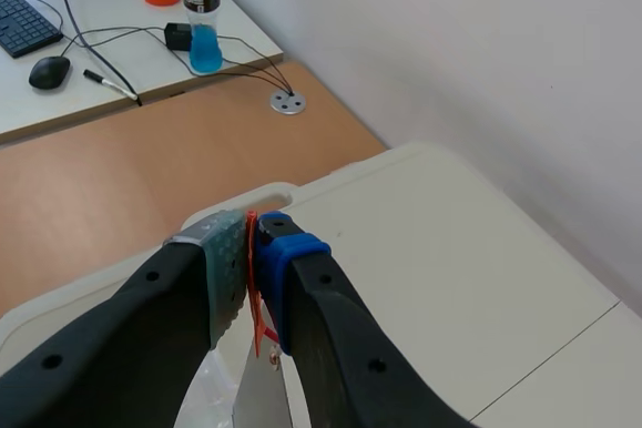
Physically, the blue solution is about 9.1 cm in length.
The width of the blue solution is 5.9 cm.
